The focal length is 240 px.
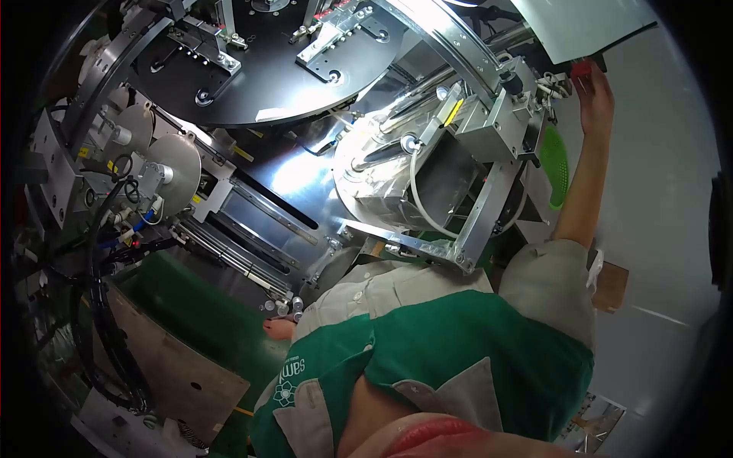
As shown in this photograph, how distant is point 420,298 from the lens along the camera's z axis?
263 mm

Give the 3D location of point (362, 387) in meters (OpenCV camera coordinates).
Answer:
(-0.007, 0.153, 0.197)

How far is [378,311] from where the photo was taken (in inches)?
10.63

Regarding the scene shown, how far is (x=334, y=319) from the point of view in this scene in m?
0.28

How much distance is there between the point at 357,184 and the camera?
2.052ft

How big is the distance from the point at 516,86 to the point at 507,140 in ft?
0.22

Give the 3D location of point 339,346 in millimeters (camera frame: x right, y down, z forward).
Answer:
(-33, 125, 236)

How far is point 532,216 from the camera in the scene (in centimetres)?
33.5

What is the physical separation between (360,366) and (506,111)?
30.3 cm

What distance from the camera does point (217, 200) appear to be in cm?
46.5

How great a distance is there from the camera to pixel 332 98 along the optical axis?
0.29m

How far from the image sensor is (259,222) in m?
1.05

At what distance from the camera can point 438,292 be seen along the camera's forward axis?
0.26m

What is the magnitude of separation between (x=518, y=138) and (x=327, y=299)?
0.32 m

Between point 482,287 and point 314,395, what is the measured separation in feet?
0.75

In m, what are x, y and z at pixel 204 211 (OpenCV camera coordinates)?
(-0.389, -0.049, 0.451)

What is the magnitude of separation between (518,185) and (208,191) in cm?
61.7
